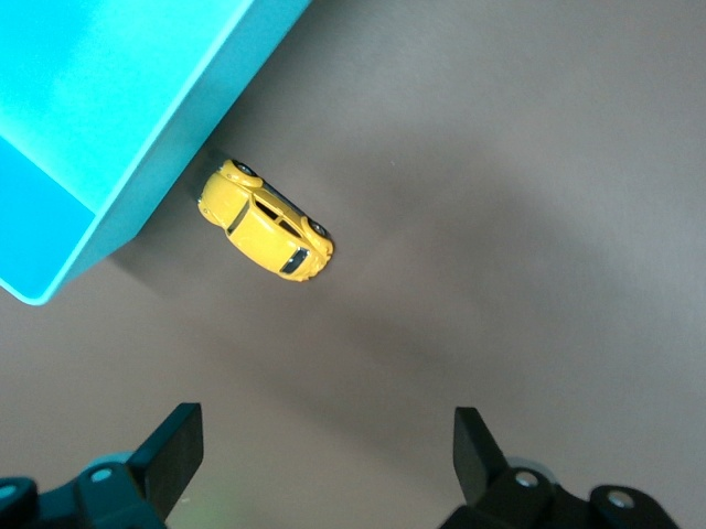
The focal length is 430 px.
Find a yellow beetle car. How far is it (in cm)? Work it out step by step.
Position in the image: (266, 226)
Edges: (209, 180), (319, 269)
Size in pixels = √((319 − 209)² + (269 − 180)²) = 141 px
Physical size ≈ 10.3 cm
Distance from the camera = focal length × physical size ÷ size in pixels = 430 × 10.3 ÷ 141 = 31.4 cm
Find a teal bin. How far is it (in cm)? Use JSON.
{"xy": [116, 87], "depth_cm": 31.1}
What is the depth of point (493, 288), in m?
0.330
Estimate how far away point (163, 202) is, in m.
0.341
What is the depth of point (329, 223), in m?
0.330
